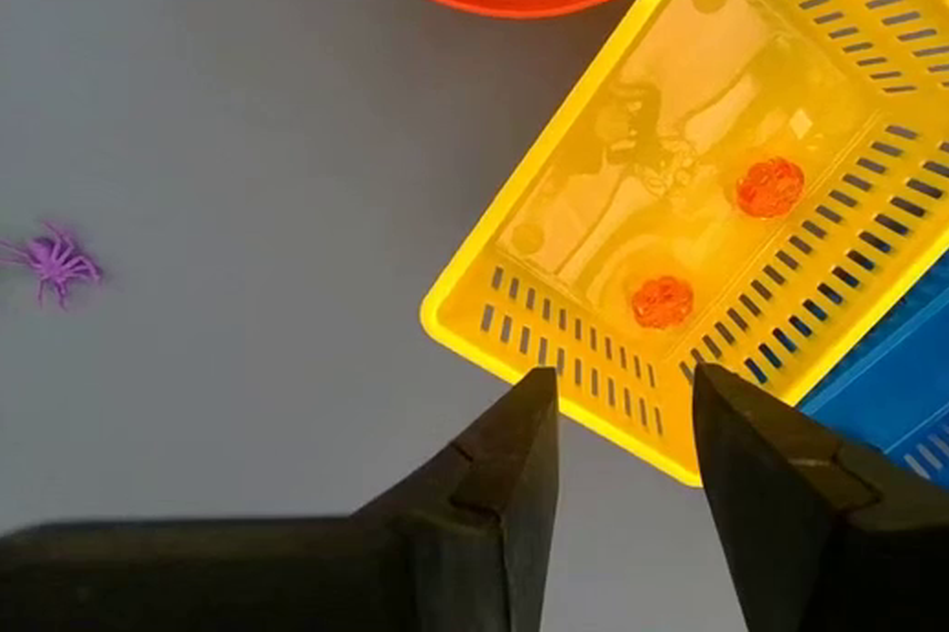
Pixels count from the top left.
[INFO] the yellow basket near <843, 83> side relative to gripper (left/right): right
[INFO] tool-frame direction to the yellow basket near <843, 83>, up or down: up
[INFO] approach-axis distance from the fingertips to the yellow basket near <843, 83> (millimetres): 121
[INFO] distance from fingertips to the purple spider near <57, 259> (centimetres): 21
